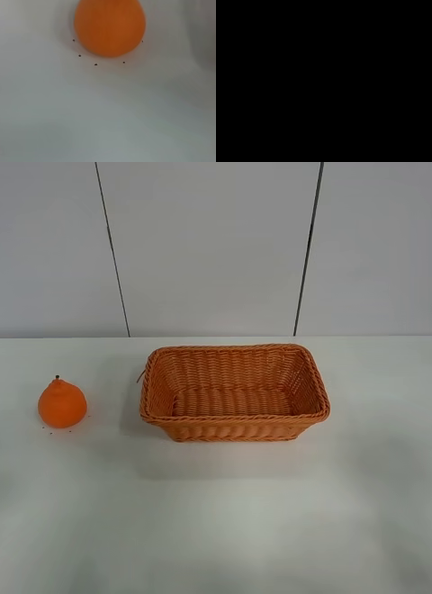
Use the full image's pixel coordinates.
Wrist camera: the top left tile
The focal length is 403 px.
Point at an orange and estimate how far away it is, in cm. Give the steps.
Location: (108, 18)
Edge pixels: (78, 40), (138, 0)
Apparent size = √((138 - 78)² + (40 - 0)²) = 72 px
Actual size ≈ 8.2 cm
Depth = focal length × actual size / apparent size = 403 × 8.2 / 72 = 45.9 cm
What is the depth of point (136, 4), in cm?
45.0
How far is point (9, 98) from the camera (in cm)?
44.3
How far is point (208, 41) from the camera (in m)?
0.505
